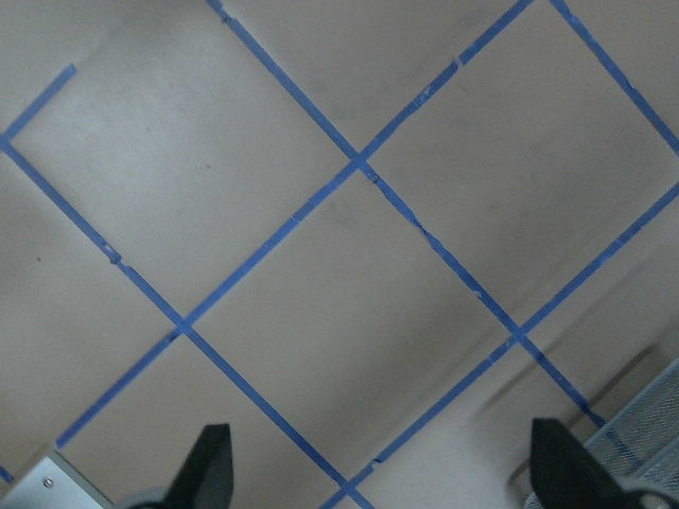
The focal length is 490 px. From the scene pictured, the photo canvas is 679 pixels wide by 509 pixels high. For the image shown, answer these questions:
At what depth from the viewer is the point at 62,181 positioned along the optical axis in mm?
478

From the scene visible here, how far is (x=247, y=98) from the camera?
0.472m

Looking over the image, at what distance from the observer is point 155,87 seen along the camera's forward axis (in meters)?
0.469

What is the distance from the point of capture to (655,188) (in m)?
0.487

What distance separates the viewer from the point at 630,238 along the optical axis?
492 millimetres

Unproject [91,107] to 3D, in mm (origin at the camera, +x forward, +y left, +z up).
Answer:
(470, 239, 140)

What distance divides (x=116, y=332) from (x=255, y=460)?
0.635 ft

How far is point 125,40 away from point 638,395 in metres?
0.610

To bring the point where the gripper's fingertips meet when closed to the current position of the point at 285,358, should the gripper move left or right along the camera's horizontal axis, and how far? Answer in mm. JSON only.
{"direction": "left", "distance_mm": 68}

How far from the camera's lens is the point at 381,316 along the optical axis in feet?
1.633

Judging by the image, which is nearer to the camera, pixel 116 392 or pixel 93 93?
pixel 93 93

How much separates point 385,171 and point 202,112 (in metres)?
0.185

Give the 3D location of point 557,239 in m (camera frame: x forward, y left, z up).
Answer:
(0.491, -0.215, 0.015)

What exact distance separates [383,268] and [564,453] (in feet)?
1.217

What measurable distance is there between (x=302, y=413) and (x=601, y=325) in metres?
0.317

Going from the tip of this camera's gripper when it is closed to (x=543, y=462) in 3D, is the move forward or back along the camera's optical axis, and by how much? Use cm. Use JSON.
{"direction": "back", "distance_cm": 2.4}

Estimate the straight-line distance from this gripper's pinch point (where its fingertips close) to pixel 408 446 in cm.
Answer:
38.6

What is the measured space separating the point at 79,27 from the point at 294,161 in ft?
0.777

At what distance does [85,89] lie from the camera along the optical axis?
1.536 ft

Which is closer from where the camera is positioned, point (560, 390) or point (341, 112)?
point (341, 112)

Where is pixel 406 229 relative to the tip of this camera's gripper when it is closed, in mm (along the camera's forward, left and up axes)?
(328, -53, 82)

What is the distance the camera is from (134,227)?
1.587 feet

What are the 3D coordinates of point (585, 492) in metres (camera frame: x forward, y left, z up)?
(0.113, -0.056, -0.055)

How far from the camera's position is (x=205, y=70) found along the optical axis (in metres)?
0.468

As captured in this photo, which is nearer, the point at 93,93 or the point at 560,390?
the point at 93,93
